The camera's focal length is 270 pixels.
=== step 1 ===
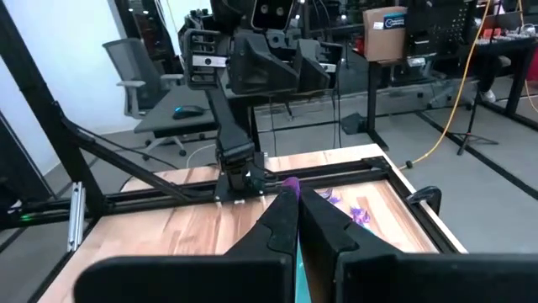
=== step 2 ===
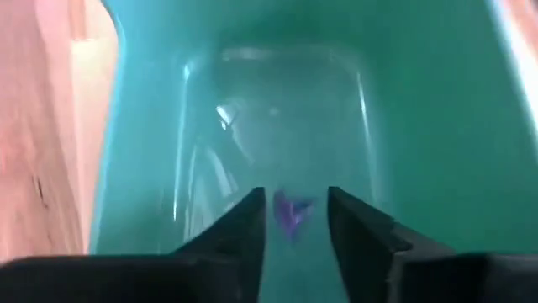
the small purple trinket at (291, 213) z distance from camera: 0.146 m.
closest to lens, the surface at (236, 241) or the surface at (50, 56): The surface at (236, 241).
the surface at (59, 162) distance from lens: 0.156 m.
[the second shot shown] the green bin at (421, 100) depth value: 0.131 m.
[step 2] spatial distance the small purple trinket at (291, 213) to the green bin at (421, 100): 0.086 m.
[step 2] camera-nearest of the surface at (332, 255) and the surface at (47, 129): The surface at (332, 255).
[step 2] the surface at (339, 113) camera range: 0.162 m.
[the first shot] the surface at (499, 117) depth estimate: 2.704 m.
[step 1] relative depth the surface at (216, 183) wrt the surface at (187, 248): 0.153 m.
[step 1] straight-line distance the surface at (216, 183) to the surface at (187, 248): 0.193 m.
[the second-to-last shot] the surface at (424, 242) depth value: 0.497 m.
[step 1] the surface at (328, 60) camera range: 0.327 m.
